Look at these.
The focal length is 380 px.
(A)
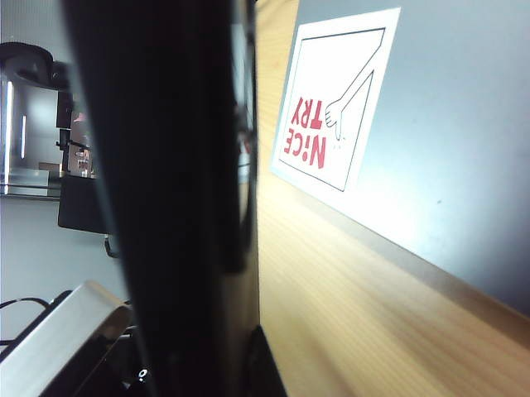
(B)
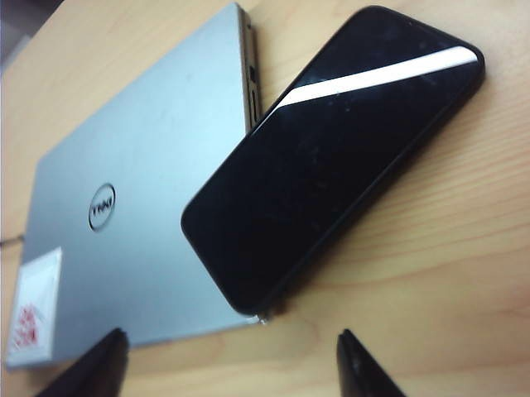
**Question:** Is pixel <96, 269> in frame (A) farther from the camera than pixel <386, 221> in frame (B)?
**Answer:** yep

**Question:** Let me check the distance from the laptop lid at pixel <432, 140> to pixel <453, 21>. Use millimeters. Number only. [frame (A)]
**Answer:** 43

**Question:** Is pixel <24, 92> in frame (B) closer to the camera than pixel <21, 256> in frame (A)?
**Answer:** yep

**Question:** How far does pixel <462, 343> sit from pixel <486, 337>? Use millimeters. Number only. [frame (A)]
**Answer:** 11

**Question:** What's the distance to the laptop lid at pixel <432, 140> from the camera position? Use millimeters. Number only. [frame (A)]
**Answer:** 143

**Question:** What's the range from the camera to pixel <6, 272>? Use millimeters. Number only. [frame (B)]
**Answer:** 477

